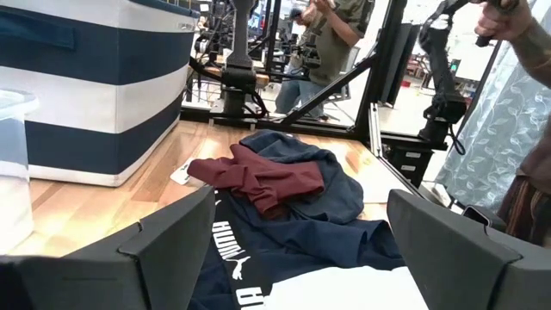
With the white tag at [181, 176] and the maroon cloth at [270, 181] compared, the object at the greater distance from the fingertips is the white tag.
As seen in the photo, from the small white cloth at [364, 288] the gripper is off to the left.
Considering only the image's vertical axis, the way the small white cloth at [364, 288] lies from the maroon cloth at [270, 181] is down.
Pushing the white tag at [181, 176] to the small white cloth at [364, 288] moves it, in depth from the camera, closer
